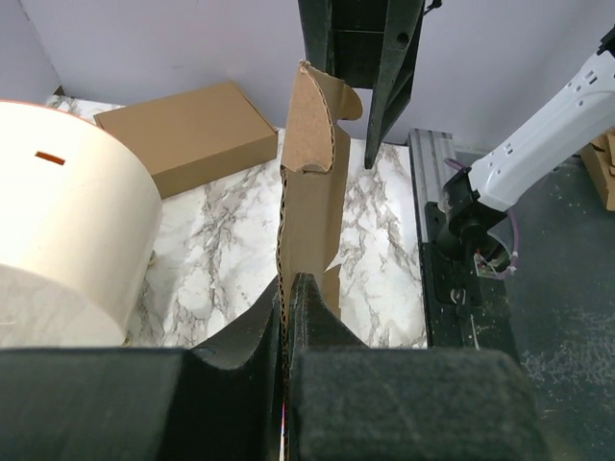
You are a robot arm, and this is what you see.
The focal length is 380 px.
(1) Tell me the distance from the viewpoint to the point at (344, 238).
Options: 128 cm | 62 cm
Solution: 62 cm
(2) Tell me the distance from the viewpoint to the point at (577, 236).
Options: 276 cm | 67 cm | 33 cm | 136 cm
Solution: 67 cm
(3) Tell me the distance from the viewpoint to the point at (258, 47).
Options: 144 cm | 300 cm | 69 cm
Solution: 69 cm
